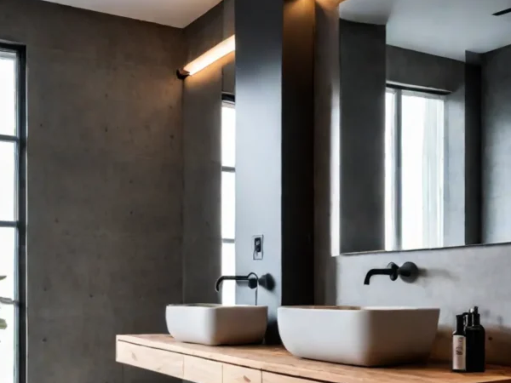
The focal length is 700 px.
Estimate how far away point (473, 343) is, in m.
2.36
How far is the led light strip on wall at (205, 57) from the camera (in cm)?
450.4
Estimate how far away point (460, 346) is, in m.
2.35
